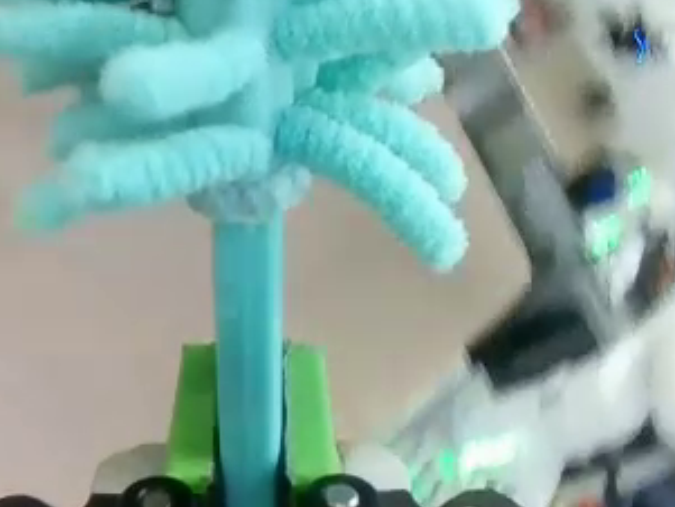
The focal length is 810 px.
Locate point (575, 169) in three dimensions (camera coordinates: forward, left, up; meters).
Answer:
(2.084, -0.630, 0.213)

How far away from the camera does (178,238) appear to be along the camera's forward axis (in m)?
0.629

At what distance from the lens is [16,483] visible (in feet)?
1.420

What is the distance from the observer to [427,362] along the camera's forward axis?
857 millimetres

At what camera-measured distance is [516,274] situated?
1151mm

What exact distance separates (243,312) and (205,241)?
546 millimetres

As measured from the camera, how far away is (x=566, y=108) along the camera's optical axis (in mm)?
2185

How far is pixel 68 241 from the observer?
53.5cm

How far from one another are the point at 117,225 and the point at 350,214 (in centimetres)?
32.6

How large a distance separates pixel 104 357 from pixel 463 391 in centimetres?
75.7

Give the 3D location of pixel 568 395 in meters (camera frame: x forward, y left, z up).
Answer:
(1.045, -0.308, -0.190)

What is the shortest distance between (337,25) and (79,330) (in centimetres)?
46.0

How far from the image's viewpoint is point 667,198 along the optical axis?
204.9 cm

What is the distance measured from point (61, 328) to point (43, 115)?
16.4 centimetres

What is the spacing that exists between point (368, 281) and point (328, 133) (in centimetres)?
72.7

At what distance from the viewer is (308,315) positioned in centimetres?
72.3

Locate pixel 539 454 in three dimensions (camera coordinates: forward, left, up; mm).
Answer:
(1050, -273, -269)

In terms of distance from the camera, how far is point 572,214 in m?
2.048
